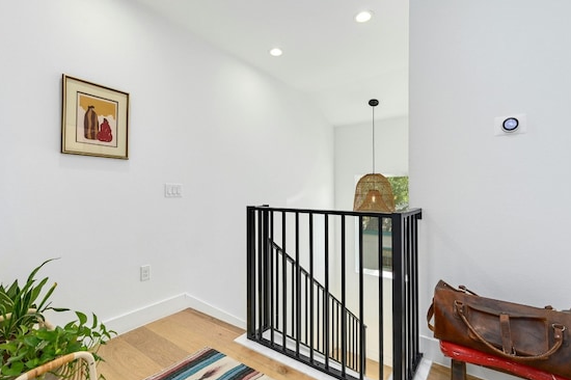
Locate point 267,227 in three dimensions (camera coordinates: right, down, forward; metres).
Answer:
(-0.12, 0.26, 1.95)

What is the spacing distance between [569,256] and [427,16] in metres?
1.58

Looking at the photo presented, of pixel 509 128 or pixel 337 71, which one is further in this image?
pixel 337 71

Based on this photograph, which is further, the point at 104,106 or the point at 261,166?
the point at 261,166

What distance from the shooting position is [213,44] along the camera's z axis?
284cm

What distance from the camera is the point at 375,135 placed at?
15.7 ft

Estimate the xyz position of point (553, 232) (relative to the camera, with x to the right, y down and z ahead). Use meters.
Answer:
(1.36, 0.21, 1.33)

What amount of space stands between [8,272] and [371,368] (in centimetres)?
412

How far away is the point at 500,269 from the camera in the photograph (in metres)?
1.47

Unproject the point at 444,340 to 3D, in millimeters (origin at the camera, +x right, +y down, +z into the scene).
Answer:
(750, 702, 1269)

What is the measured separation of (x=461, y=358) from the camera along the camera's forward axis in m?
1.22

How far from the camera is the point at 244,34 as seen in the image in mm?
2674

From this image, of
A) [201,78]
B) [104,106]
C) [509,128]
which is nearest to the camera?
[509,128]

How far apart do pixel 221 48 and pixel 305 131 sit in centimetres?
179

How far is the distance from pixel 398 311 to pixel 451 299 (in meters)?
0.25

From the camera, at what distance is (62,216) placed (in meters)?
1.93

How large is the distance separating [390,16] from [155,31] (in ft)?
6.53

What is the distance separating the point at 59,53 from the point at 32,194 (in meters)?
0.91

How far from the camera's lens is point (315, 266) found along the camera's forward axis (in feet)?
15.2

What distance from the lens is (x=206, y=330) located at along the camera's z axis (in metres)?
2.18

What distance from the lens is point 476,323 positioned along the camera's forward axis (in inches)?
47.0

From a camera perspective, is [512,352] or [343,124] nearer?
[512,352]

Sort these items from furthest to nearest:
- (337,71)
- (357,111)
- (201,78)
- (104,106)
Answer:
(357,111) > (337,71) > (201,78) > (104,106)
